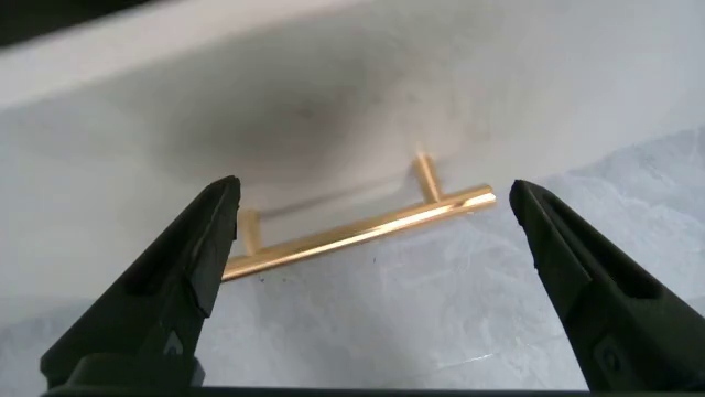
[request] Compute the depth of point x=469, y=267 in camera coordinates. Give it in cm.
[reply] 60.3
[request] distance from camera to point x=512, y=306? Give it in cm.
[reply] 57.9
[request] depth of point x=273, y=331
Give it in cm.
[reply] 63.0
